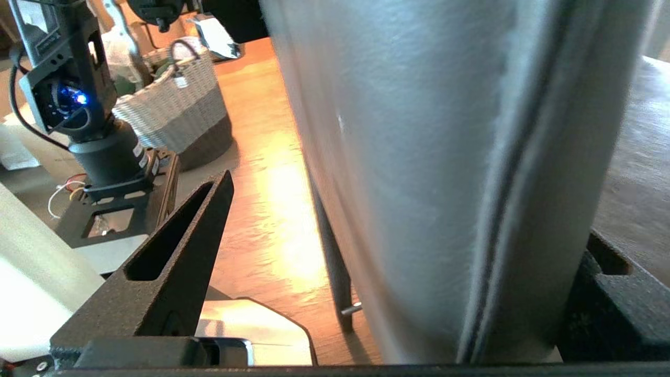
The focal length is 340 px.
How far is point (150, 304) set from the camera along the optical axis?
69 mm

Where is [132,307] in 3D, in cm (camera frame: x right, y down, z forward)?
(-4.2, 2.4, 6.8)

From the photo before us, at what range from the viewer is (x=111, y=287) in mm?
73

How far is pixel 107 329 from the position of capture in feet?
0.209

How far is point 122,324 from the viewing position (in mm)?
64

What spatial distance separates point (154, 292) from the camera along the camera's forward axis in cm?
7.2

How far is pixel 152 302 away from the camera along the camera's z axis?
0.228ft

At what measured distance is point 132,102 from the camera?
101.6 centimetres

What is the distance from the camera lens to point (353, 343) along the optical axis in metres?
0.730

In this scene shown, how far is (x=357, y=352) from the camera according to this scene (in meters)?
0.713

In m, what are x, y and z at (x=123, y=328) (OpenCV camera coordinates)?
(-0.041, 0.026, 0.064)
